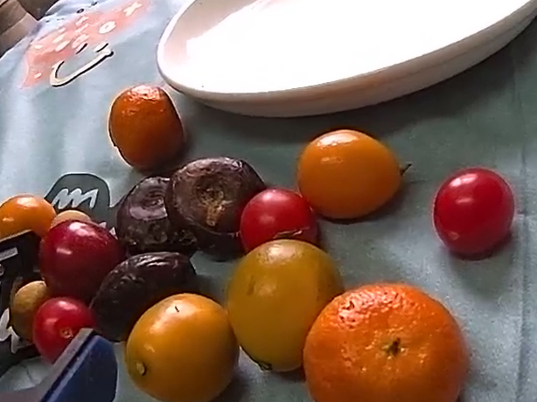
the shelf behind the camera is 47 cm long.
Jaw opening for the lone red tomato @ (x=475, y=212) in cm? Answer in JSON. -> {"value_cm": 2.8}
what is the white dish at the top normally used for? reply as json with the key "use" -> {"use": "holding or serving food"}
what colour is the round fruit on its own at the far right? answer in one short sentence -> it's red.
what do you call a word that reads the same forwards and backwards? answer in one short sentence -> it's called a palindrome.
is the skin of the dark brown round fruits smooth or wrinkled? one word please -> wrinkled
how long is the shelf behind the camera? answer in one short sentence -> the shelf is 47 cm long.
